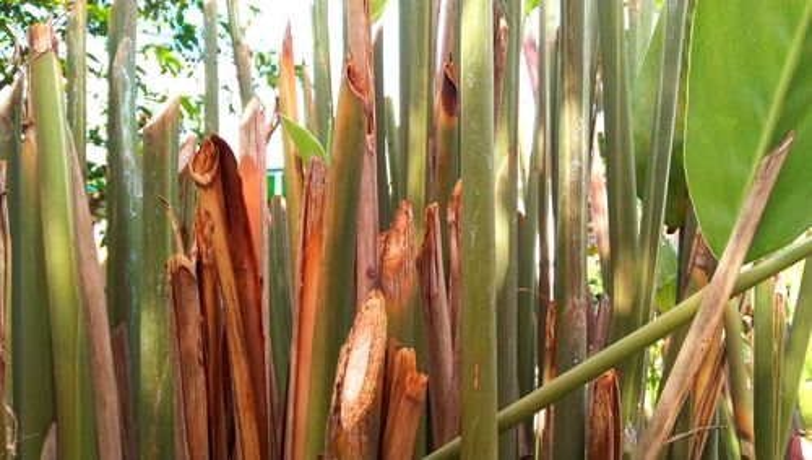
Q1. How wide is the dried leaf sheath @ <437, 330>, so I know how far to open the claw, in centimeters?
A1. Approx. 1.8 centimeters.

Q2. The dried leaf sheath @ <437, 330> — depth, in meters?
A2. Approx. 1.175 meters.

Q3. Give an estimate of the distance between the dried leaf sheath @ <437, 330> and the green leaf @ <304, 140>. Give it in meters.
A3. Approx. 0.180 meters.

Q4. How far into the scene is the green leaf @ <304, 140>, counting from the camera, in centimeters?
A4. Approx. 120.1 centimeters.

